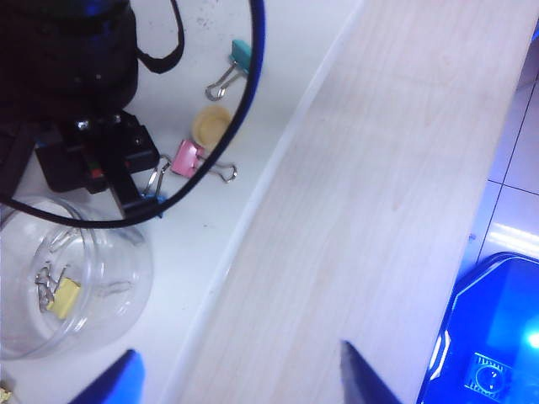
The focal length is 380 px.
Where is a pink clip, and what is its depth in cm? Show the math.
Location: (186, 162)
Edges: (181, 174), (194, 143)
Apparent span = √((194 − 181)² + (174 − 143)²) = 34 px
Real span ≈ 2.5 cm
Depth = focal length × real span / apparent span = 380 × 2.5 / 34 = 27.9 cm
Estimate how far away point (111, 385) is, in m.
0.083
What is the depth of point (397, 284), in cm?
29.4
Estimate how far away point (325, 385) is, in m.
0.288
